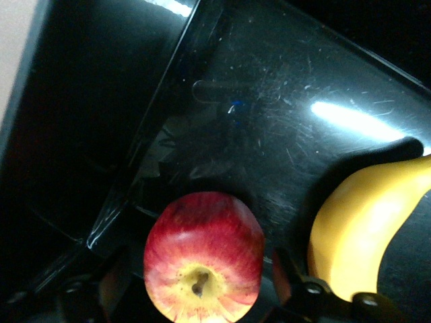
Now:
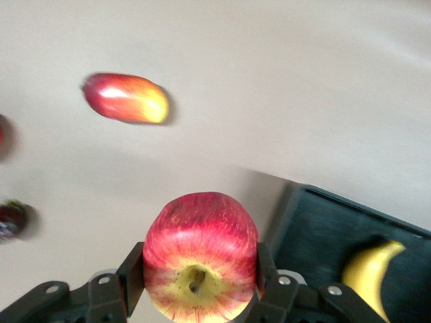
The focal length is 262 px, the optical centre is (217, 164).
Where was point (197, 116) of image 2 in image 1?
out of view
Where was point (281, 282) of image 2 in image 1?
on the gripper
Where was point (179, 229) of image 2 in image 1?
moved
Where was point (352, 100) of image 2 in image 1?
out of view
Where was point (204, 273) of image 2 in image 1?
moved
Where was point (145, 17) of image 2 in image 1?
out of view
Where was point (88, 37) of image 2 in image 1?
out of view
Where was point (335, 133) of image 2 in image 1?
out of view
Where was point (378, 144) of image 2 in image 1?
out of view
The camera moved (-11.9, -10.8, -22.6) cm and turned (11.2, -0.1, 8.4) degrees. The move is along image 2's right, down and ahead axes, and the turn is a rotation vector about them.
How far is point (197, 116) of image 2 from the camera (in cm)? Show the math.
Match in image 1: out of view, so can't triangulate
Depth ≈ 39.4 cm
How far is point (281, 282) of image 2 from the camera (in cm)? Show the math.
Match in image 1: it moves with the camera, so can't triangulate
Depth ≈ 11.2 cm
